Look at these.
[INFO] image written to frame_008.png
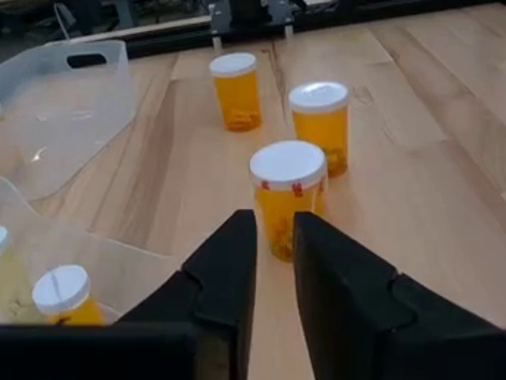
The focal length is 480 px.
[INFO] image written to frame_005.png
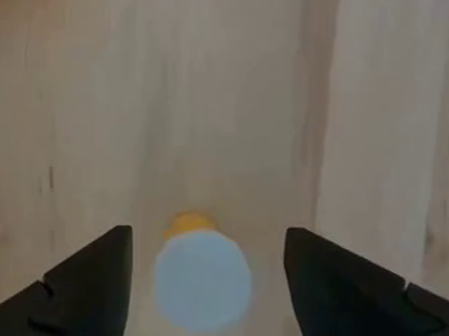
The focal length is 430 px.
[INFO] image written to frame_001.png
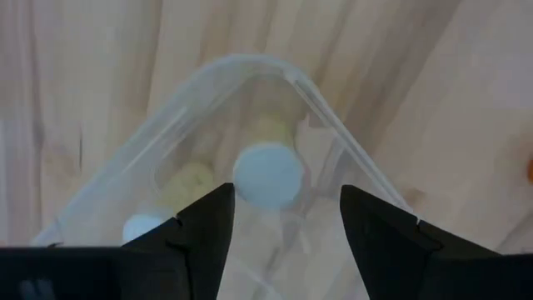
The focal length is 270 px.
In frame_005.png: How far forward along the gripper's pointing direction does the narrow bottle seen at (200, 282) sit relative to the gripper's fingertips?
0.7 centimeters.
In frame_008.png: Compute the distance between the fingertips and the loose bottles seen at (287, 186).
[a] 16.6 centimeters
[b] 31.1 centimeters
[a] 16.6 centimeters
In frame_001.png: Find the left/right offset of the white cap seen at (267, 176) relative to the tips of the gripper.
1.0 centimeters left.
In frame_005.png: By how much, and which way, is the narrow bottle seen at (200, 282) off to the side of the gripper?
0.3 centimeters left.
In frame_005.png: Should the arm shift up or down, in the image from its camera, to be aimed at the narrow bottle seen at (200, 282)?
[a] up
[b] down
[b] down
